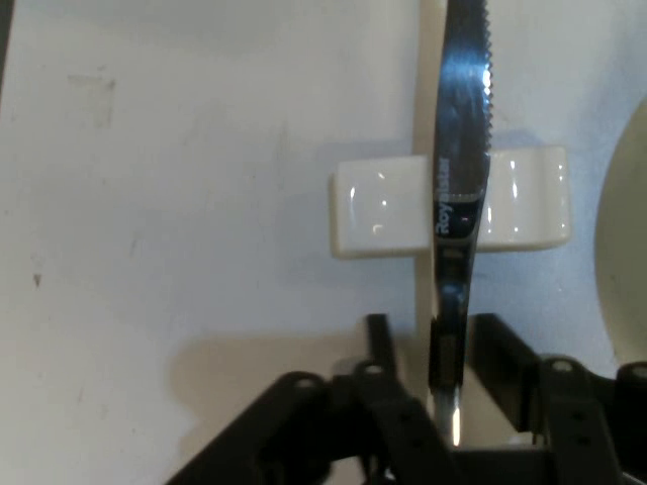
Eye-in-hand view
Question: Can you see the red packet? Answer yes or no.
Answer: No.

Question: Tell me the distance from the viewpoint to the spot at x=330, y=257.
Answer: 21.7 cm.

Question: Work out how far the knife @ x=460, y=172 is from the camera's viewpoint.
Answer: 19.2 cm.

